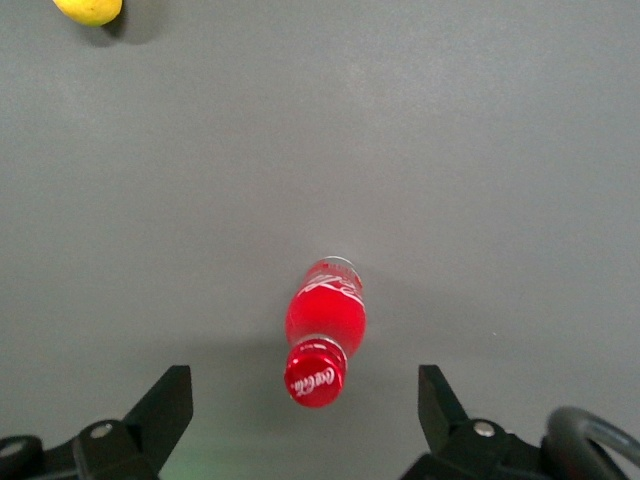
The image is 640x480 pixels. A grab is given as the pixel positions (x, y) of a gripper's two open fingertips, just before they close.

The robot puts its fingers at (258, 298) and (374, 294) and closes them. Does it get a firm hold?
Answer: No

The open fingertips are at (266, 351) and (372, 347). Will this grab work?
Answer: Yes

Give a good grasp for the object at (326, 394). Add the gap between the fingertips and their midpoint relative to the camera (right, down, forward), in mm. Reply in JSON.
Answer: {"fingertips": [[270, 343], [366, 358]], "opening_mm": 48, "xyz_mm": [-3, 54, 190]}

